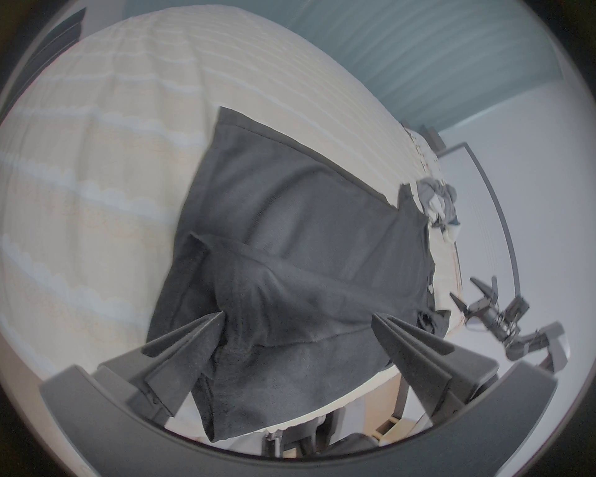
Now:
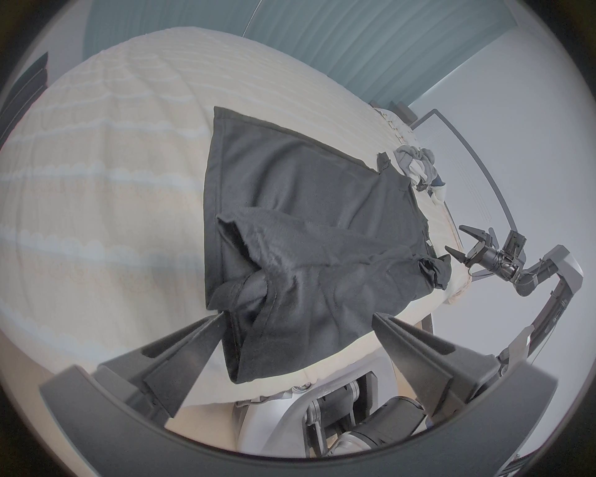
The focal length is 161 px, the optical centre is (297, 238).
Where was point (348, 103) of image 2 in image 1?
[380, 120]
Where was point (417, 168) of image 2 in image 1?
[437, 205]
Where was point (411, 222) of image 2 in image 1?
[419, 269]
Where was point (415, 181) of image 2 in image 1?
[432, 218]
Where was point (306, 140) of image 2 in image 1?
[325, 164]
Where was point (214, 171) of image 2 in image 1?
[196, 204]
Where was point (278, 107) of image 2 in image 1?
[302, 115]
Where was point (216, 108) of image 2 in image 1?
[222, 109]
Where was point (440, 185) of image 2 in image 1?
[455, 224]
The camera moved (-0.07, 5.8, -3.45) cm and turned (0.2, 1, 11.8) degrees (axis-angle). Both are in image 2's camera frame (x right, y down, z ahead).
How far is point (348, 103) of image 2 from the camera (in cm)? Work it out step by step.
Match in image 1: (380, 120)
Lens distortion: too large to triangulate
Depth ≈ 63.6 cm
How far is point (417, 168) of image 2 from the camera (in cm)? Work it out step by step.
Match in image 1: (437, 205)
Lens distortion: too large to triangulate
Depth ≈ 53.9 cm
